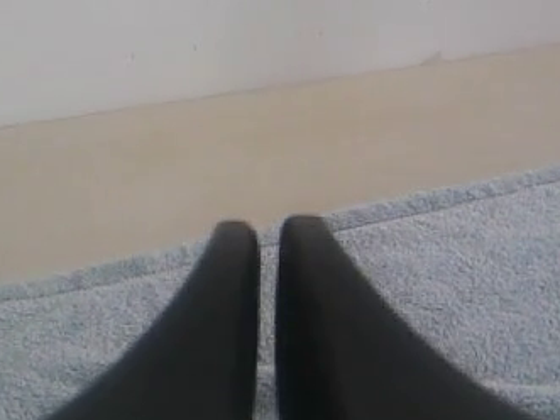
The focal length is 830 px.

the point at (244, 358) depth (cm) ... 8.3
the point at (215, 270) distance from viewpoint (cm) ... 9.9
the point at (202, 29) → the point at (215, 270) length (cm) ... 59.7
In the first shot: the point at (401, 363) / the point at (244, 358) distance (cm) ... 1.5
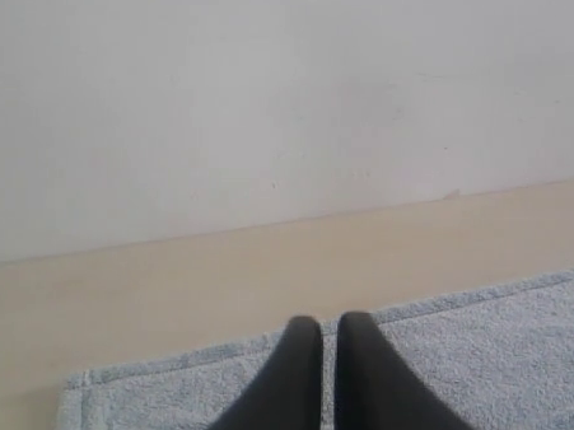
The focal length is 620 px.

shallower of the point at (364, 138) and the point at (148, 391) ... point at (148, 391)
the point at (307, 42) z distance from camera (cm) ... 63.8
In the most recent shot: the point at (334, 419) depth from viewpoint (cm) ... 11.3
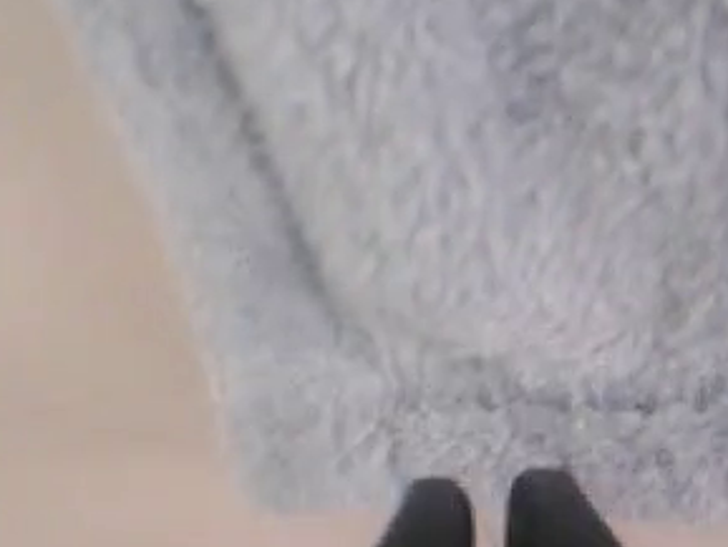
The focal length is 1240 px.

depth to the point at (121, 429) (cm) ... 17.1
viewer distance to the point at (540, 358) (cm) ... 13.2
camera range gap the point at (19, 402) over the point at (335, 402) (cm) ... 3.1
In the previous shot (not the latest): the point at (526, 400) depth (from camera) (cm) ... 41.5
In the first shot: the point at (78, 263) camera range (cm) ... 50.7
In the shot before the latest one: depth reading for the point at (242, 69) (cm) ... 63.6
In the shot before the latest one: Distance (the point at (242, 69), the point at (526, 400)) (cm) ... 40.7
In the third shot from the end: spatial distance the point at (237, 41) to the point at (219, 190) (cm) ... 17.4
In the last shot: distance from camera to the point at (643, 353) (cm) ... 12.7
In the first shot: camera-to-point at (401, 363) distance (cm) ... 8.0
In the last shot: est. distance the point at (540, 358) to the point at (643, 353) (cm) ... 1.1
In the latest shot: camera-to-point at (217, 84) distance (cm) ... 13.0
